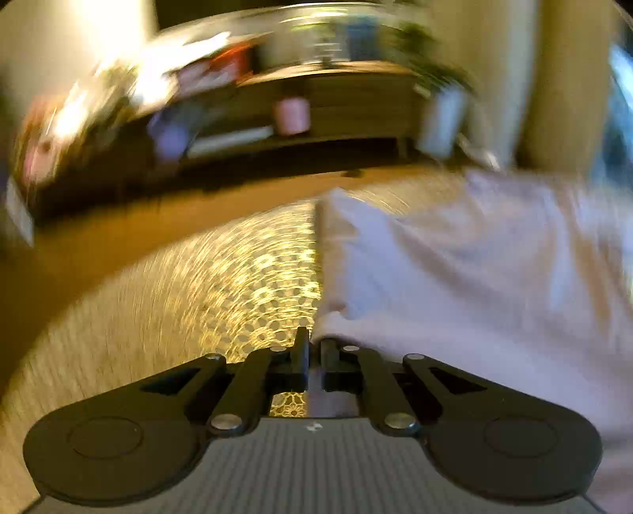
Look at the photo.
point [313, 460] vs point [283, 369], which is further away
point [283, 369]

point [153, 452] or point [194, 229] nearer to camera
point [153, 452]

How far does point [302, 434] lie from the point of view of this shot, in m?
0.057

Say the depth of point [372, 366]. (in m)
0.089

